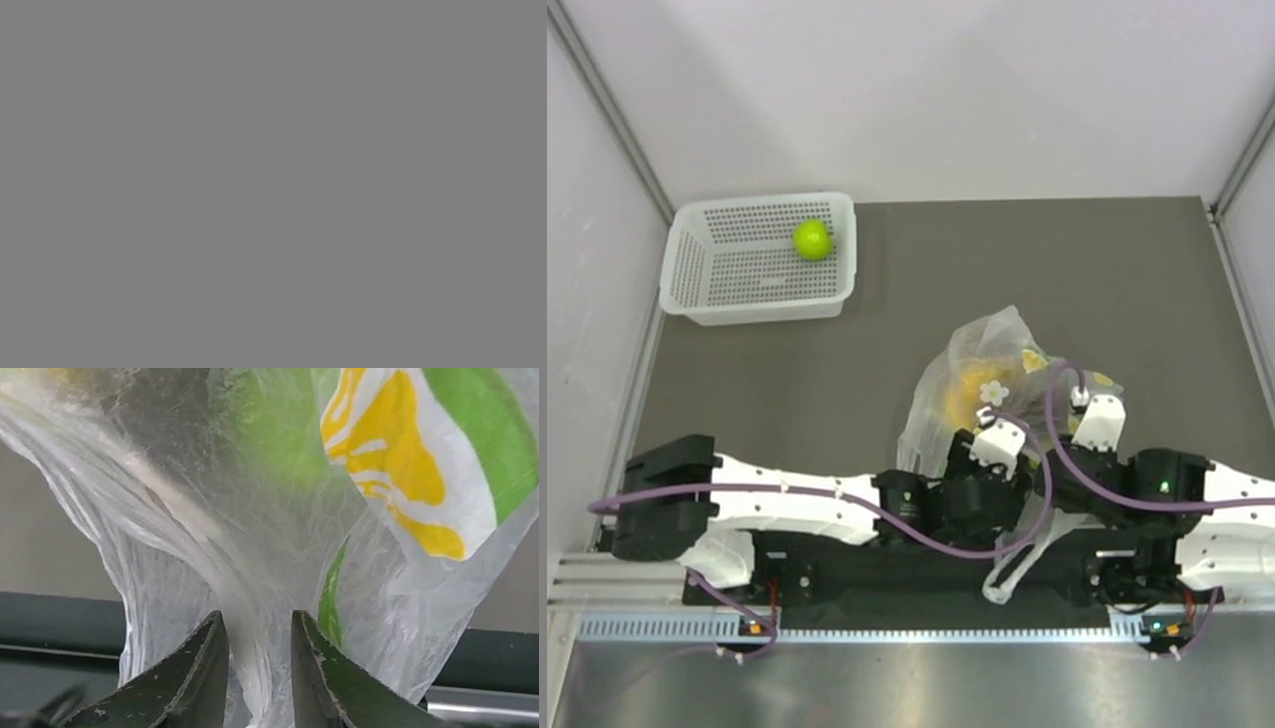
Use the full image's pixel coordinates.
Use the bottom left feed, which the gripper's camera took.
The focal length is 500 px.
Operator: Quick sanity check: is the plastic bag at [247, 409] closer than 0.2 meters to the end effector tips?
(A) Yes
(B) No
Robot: A
